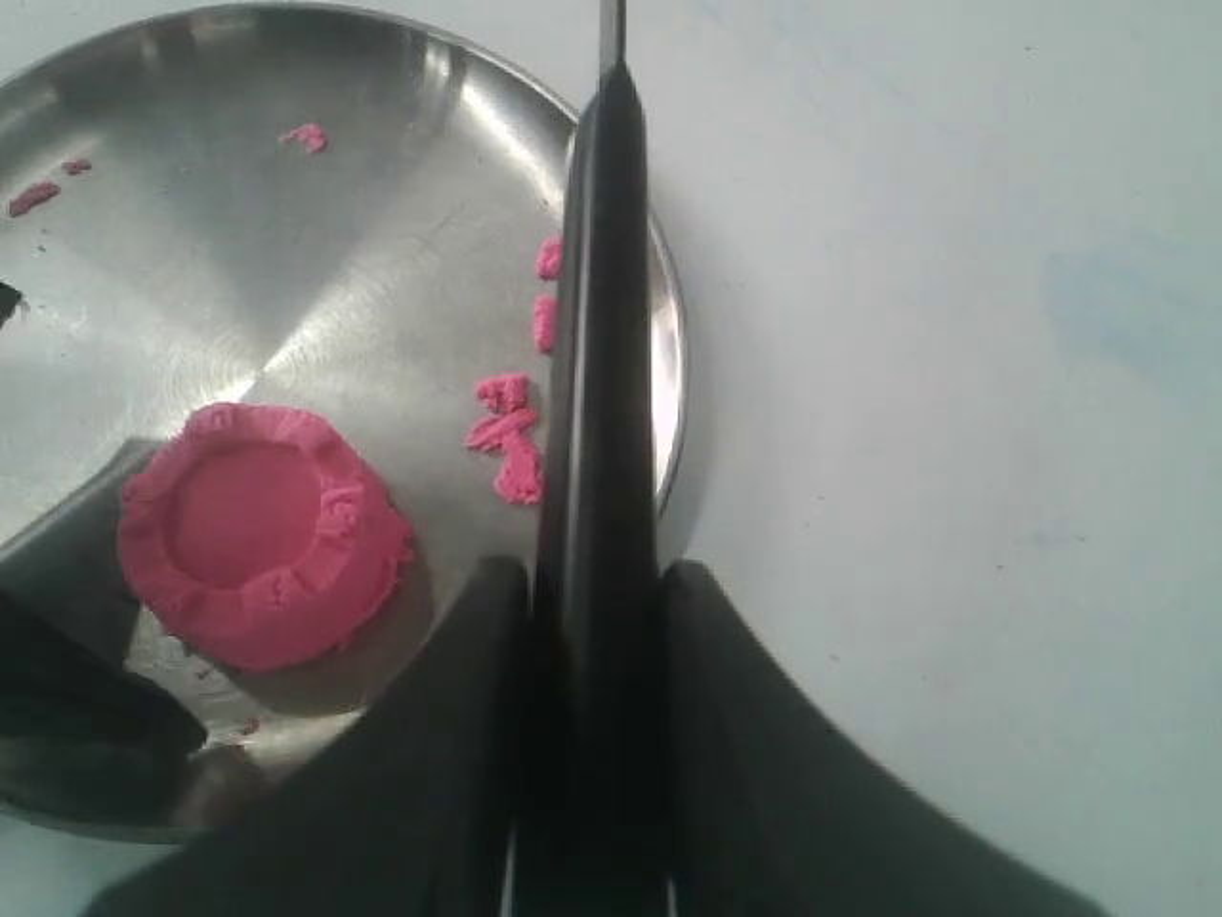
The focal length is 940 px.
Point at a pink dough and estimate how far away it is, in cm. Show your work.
Position in the image: (260, 533)
Endpoints: (166, 445), (354, 633)
Size in the image = √((354 - 166)² + (633 - 445)²) = 266 px
True size ≈ 7.0 cm
Distance from the camera = focal length · true size / size in the image = 940 · 7.0 / 266 = 24.7 cm
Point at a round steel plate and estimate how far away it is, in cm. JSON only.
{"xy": [401, 249], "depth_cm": 31.9}
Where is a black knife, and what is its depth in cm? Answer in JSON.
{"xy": [596, 362], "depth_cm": 12.2}
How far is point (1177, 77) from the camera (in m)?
0.355
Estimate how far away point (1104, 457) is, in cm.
29.2
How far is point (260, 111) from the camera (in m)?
0.333
